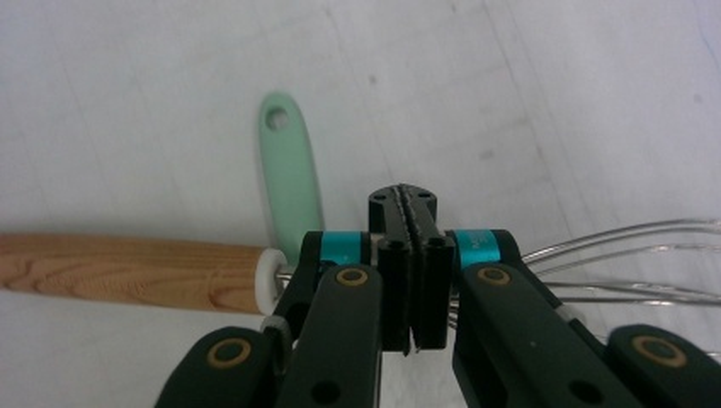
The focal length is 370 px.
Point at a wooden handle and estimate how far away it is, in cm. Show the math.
Pixel: (174, 274)
Edge pixels: (127, 301), (132, 239)
Apparent span = sqrt((132 - 127)^2 + (301 - 239)^2) = 62 px
Real span ≈ 2.0 cm
Depth = focal length * real span / apparent span = 370 * 2.0 / 62 = 11.9 cm
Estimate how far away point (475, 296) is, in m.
0.066
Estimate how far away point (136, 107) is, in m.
0.127
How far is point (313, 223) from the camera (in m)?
0.119
